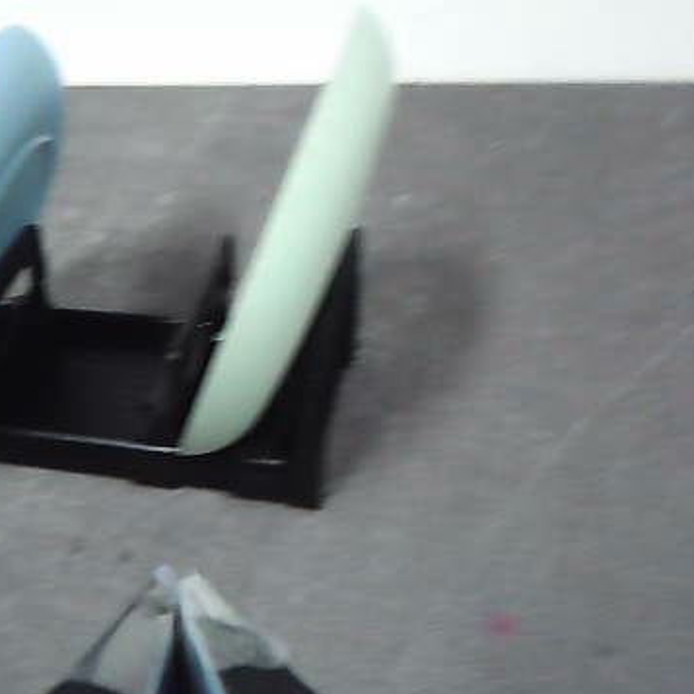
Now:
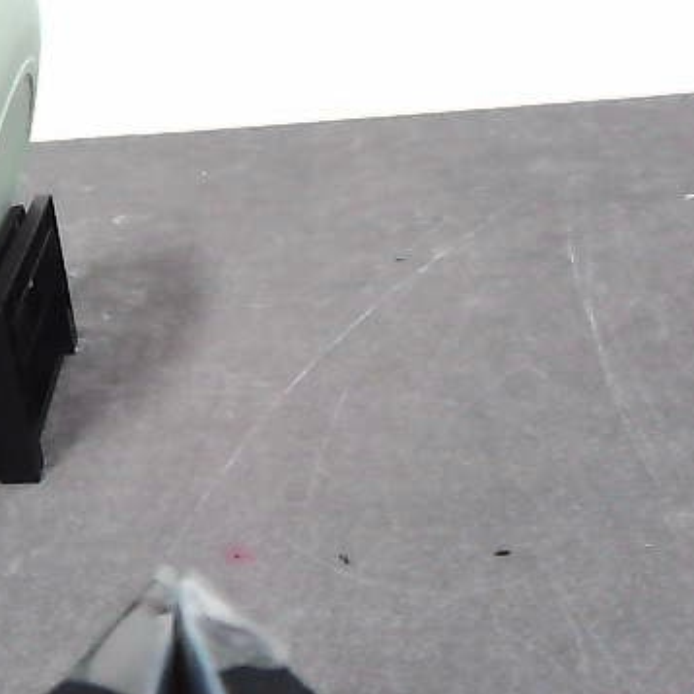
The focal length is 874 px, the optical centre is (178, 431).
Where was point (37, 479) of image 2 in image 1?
[318, 507]
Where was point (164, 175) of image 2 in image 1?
[451, 145]
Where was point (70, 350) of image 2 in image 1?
[351, 364]
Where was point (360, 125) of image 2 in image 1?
[677, 91]
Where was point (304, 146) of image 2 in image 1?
[609, 117]
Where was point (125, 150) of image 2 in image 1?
[411, 105]
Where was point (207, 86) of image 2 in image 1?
[509, 36]
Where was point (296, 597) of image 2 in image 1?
[553, 682]
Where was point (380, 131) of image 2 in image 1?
out of view
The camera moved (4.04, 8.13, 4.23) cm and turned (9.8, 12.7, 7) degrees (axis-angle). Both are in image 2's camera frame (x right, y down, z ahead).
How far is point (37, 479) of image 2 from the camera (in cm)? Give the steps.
In image 1: (318, 507)
Lens distortion: small
With the camera's turn undone = (318, 507) rotated by (-9.8, -12.7, -7) degrees = (142, 654)
Shift in y = 654 - 479 = 175 px
Pixels from centre = 654 - 431 = 223 px
Depth = (focal length * move down - pixels from centre * move ahead) / shift = (874 * 8.13 - 223 * 4.23) / 175 = (7105.62 - 943.29) / 175 = 6162.33 / 175 = 35.2 cm
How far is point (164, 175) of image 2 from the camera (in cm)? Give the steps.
In image 1: (451, 145)
Lens distortion: small
With the camera's turn undone = (451, 145) rotated by (-9.8, -12.7, -7) degrees = (218, 294)
Shift in y = 294 - 175 = 119 px
Pixels from centre = 294 - 431 = -137 px
Depth = (focal length * move down - pixels from centre * move ahead) / shift = (874 * 8.13 - (-137) * 4.23) / 119 = (7105.62 - (-579.51)) / 119 = 7685.13 / 119 = 64.6 cm
